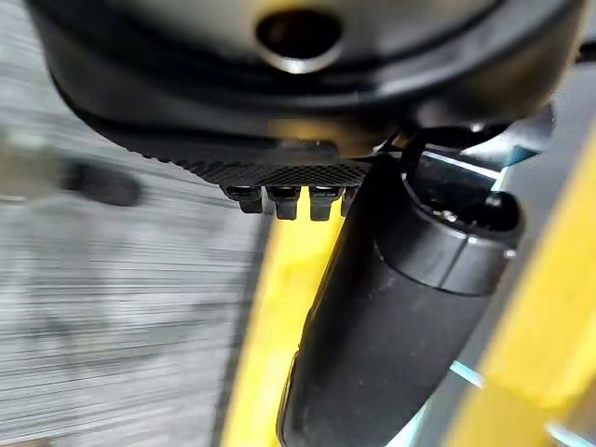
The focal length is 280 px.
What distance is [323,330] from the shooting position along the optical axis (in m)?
0.090

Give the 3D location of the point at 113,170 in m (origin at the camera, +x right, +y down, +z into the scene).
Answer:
(-0.350, -0.113, 0.500)

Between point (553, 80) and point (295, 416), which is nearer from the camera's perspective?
point (553, 80)

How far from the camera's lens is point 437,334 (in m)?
0.079

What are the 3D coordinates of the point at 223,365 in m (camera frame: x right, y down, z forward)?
(-0.236, 0.350, 0.759)

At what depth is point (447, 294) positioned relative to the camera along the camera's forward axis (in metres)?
0.073

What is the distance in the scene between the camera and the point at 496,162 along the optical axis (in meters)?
0.066

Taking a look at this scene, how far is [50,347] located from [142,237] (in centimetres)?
27.3

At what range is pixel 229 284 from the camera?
68.8 cm

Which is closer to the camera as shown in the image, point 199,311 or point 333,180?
point 333,180

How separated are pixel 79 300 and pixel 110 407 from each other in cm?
28.2

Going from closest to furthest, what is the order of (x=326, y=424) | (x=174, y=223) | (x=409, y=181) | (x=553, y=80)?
(x=553, y=80), (x=409, y=181), (x=326, y=424), (x=174, y=223)

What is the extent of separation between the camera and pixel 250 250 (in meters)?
0.686

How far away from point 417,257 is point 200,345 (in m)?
0.752

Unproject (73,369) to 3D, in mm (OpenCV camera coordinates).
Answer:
(-485, 273, 573)

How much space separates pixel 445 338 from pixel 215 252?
0.621m

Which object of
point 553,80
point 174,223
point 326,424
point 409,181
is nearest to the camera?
point 553,80

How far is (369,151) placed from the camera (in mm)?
70

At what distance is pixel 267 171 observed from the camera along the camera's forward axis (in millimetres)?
97

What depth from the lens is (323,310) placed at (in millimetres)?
90

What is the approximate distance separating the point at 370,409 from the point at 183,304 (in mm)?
643

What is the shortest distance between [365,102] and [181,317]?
2.331 ft
